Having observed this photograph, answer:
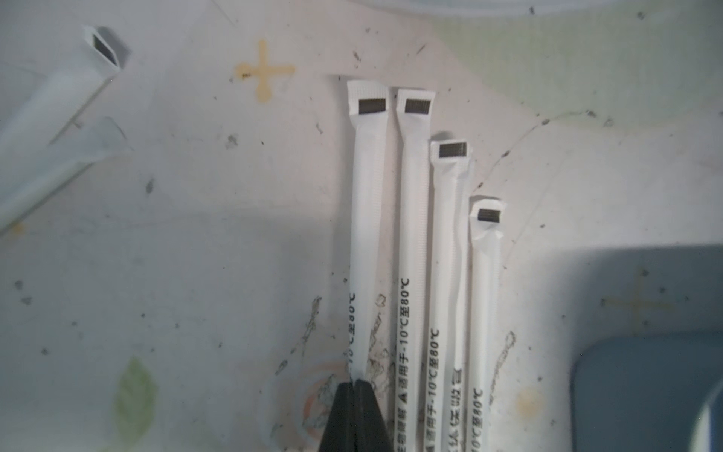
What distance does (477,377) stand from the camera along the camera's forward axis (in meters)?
0.105

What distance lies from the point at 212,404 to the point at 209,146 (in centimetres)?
9.6

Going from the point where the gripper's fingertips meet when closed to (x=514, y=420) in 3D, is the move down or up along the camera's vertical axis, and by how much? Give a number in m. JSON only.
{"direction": "down", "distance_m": 0.020}

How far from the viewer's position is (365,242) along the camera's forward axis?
0.330 feet

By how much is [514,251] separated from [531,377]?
5.0 centimetres

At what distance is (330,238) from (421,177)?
0.044 metres

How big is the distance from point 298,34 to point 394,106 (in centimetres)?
4.8

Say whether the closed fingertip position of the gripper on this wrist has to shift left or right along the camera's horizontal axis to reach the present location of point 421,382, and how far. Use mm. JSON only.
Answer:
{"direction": "right", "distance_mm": 28}

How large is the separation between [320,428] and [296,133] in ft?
0.366

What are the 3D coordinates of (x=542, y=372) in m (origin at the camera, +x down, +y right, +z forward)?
(0.052, 0.080, 0.107)

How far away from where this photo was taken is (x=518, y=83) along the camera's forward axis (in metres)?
0.108

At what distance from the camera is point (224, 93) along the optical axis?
10.2 centimetres

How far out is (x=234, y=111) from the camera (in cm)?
10.2

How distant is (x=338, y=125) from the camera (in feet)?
0.340

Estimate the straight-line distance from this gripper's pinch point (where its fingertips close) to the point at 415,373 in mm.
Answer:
27

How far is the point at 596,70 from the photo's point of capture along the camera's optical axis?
0.110 m

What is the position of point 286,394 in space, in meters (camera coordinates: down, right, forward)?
(0.057, -0.027, 0.101)

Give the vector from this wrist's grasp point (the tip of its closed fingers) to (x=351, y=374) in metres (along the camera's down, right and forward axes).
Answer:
(-0.001, -0.001, 0.005)

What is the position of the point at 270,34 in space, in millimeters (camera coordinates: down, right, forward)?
(-79, -34, 103)

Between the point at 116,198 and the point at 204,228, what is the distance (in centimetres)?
3.5

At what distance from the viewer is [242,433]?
0.101 m

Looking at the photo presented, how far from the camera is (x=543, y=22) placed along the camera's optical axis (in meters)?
0.109
